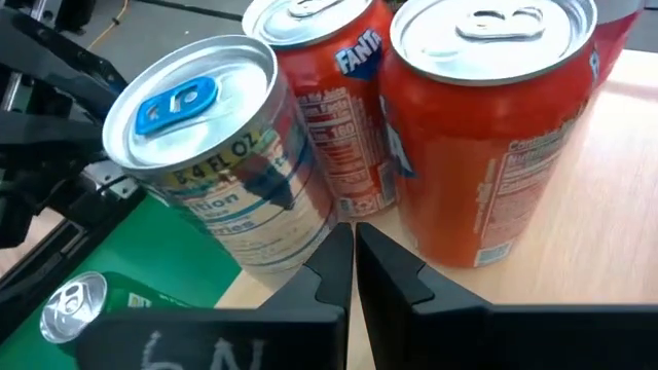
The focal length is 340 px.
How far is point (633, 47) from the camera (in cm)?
23.0
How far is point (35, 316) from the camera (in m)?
0.407
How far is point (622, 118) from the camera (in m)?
0.203
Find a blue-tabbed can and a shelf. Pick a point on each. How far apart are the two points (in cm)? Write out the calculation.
Blue-tabbed can: pixel (211, 154), depth ≈ 8.2 cm
Shelf: pixel (576, 268), depth ≈ 16.4 cm
Difference across the image ≈ 16.0 cm
Depth difference = 16.4 − 8.2 = 8.2 cm
Distance = √(difference across the image² + depth difference²) = √(16.0² + 8.2²) = 18.0 cm
